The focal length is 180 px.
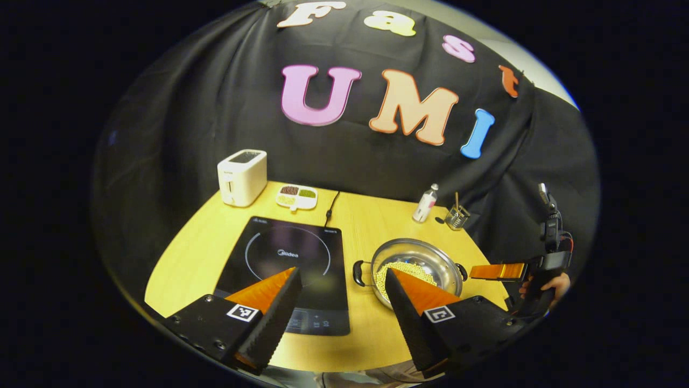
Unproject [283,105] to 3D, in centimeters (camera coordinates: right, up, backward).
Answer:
(-24.8, 41.2, -56.5)

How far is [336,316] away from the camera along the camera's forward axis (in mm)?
247

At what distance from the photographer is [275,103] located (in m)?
0.554

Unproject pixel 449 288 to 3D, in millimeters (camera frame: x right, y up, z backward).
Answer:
(280, -280, -341)

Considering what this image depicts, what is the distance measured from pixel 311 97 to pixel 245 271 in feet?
2.208

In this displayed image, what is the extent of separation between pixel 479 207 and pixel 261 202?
122.0 cm

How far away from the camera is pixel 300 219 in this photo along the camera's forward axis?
56.7 cm

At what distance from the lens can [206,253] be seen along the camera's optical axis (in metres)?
0.322

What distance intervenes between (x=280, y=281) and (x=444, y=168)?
0.841 meters

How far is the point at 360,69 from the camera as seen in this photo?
1.571ft

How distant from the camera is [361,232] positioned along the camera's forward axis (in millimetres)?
573

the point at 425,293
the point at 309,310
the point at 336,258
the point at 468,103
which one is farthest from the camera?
the point at 468,103

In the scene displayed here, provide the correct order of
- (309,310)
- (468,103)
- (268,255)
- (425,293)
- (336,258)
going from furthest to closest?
(468,103)
(336,258)
(268,255)
(309,310)
(425,293)

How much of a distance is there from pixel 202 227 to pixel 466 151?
3.721 feet

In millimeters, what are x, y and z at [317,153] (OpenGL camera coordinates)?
(-115, 206, -686)

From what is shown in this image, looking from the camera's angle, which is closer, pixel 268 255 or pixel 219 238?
pixel 268 255

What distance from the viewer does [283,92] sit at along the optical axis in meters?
0.533

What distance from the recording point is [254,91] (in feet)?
1.674

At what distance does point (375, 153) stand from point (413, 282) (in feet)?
2.108

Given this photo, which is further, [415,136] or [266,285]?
[415,136]

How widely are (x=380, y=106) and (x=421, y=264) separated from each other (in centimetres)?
64.0

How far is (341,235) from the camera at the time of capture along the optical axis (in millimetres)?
464
